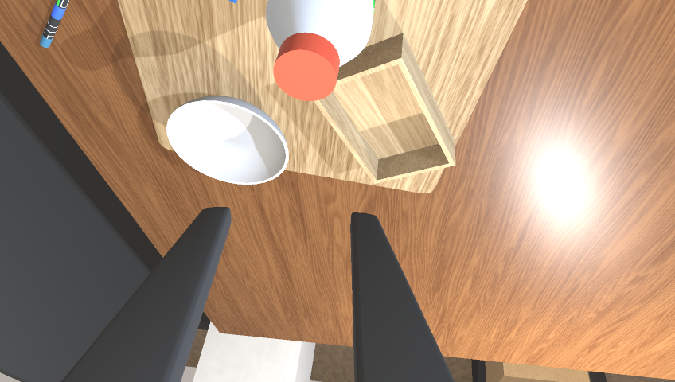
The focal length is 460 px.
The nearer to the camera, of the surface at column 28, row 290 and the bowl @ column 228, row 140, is the bowl @ column 228, row 140.
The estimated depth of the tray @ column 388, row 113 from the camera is 16.3 in.
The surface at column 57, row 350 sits 30.9 in from the camera.
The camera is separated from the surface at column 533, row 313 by 28.4 in.
